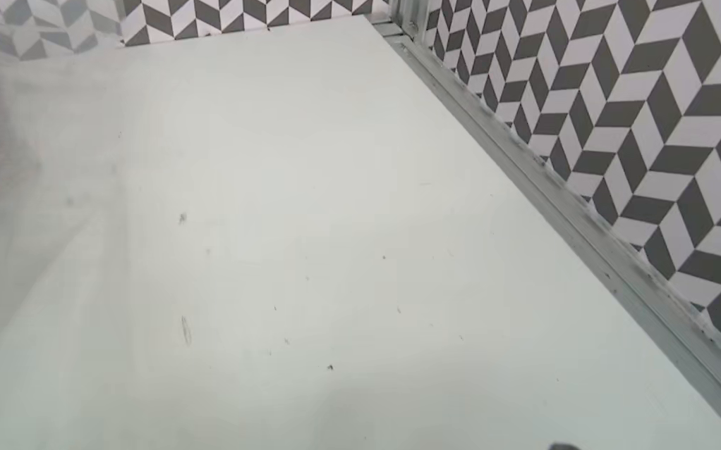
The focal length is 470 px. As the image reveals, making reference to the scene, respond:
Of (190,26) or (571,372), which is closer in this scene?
(571,372)

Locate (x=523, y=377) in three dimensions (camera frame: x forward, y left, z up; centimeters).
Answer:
(25.0, -7.0, -6.5)

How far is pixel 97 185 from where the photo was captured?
0.269m

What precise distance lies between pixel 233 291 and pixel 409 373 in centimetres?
9.1

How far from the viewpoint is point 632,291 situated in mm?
332

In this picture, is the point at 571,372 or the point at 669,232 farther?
the point at 669,232

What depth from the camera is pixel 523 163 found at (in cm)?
40.1

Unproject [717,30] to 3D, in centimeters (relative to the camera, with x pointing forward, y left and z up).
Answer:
(29.0, -17.7, 9.6)

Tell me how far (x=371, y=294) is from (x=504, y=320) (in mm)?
68

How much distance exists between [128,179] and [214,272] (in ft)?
0.300

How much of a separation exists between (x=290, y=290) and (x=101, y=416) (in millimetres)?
106

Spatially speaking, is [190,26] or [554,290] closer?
[554,290]

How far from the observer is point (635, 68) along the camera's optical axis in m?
0.333

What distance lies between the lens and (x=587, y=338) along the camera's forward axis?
0.281 meters

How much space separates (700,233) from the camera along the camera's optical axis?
1.072ft

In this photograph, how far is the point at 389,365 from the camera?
0.773 ft

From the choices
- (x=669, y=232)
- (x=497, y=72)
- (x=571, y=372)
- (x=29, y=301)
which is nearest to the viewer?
(x=29, y=301)

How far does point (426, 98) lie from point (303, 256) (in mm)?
206

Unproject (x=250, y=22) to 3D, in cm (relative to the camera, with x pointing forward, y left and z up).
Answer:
(46.9, 11.5, 19.6)

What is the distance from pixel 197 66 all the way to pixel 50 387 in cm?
27.9

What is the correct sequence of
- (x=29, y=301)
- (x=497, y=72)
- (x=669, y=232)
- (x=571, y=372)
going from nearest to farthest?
(x=29, y=301) → (x=571, y=372) → (x=669, y=232) → (x=497, y=72)

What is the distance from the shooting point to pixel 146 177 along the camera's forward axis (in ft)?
0.927

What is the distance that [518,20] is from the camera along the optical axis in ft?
1.333
